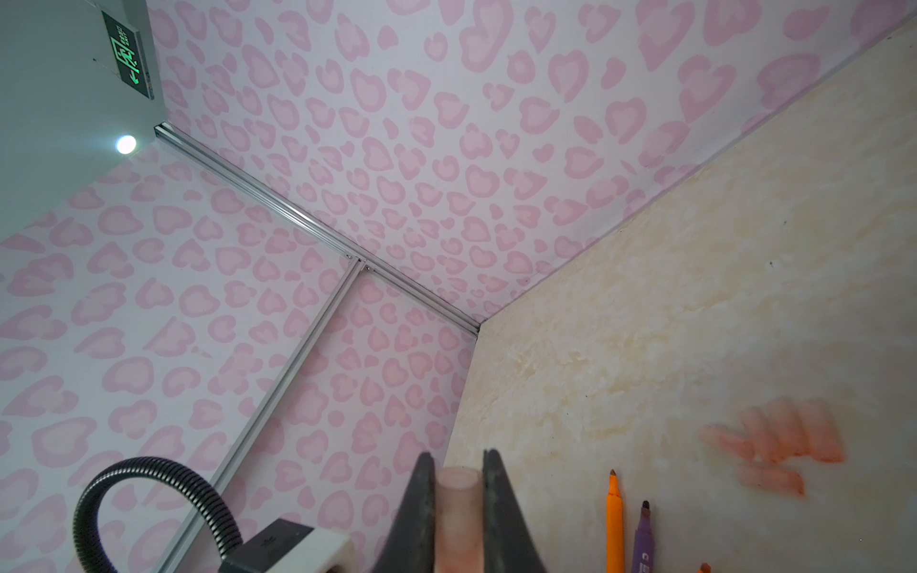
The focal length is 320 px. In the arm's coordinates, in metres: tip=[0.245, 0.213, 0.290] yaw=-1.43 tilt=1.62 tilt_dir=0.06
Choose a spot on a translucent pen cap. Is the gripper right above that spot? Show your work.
Translucent pen cap: pixel (459, 512)
Going straight down, the gripper lands: below the picture
Gap right in the picture ≈ 0.002 m
Gap up in the picture ≈ -0.012 m, after correcting for the viewing angle (in raw pixels, the point is above the landing spot)
Picture right, in the arm's axes = (cos(yaw), sin(yaw)) = (cos(-1.43), sin(-1.43)) = (0.140, -0.990)
Picture up, in the arm's axes = (-sin(yaw), cos(yaw)) = (0.990, 0.140)
Move = gap right × picture right + gap up × picture up = 0.002 × (0.140, -0.990) + (-0.012) × (0.990, 0.140) = (-0.012, -0.004) m
New position = tip + move = (0.245, 0.213) + (-0.012, -0.004) = (0.233, 0.209) m
Distance to move = √((-0.012)² + (-0.004)²) = 0.013 m
Lined up (within 0.02 m)? 0.013 < 0.02, so yes
